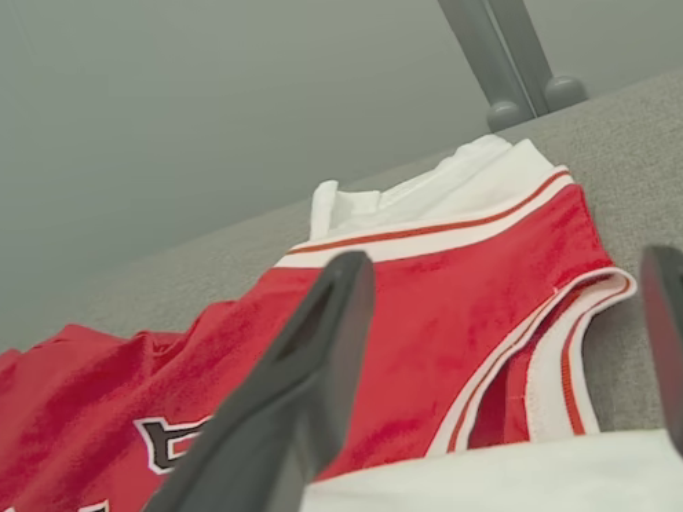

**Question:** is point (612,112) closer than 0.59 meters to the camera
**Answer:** yes

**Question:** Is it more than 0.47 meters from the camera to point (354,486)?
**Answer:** no

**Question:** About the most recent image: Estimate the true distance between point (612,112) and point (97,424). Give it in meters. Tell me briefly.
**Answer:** Somewhere around 0.299 meters.

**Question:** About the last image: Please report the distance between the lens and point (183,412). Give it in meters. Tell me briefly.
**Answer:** Estimated at 0.316 meters.

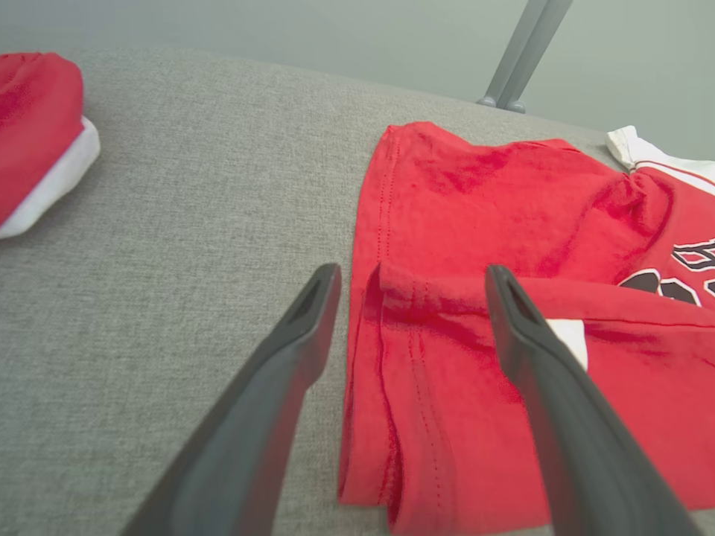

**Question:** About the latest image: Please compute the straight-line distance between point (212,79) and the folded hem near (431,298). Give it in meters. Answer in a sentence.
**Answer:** I get 0.226 meters.

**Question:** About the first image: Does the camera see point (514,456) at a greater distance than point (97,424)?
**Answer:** no

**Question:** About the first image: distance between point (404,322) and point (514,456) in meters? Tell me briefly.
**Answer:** Around 0.093 meters, point to point.

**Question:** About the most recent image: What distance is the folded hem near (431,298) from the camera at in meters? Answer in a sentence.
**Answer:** I'd say 0.144 meters.

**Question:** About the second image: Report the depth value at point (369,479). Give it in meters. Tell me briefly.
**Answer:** Approximately 0.121 meters.

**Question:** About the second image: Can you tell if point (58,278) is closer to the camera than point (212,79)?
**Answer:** yes

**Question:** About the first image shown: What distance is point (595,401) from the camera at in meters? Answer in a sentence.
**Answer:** It's roughly 0.218 meters from the lens.

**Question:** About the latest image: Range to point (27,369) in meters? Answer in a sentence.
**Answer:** I'd say 0.133 meters.

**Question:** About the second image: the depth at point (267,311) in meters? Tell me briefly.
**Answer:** 0.157 meters, roughly.

